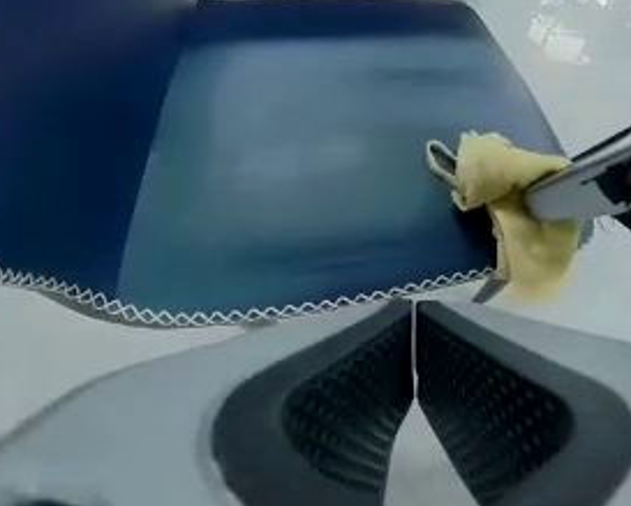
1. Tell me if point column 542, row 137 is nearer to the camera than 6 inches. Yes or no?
No
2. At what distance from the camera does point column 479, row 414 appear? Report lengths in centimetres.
8.7 centimetres
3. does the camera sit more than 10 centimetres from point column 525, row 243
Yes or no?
Yes
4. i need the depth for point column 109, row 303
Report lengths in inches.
9.2 inches
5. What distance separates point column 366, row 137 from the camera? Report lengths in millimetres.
287 millimetres
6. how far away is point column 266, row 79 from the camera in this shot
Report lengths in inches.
12.3 inches
